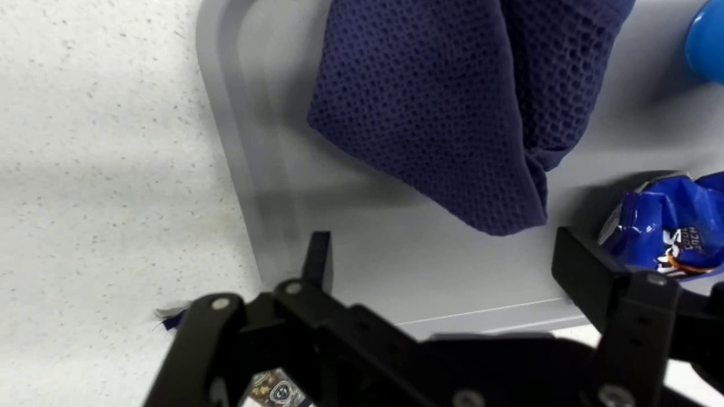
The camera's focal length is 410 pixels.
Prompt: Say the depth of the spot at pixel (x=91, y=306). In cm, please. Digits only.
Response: 31.7

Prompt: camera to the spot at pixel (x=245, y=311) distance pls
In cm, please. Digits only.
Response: 11.0

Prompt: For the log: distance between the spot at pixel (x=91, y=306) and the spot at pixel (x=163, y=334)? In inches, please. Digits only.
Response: 2.3

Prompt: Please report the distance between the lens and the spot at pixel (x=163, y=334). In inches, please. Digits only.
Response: 13.2

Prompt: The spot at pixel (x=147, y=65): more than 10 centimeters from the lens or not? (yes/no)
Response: Yes.

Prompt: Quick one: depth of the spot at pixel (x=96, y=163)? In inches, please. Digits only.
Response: 10.6

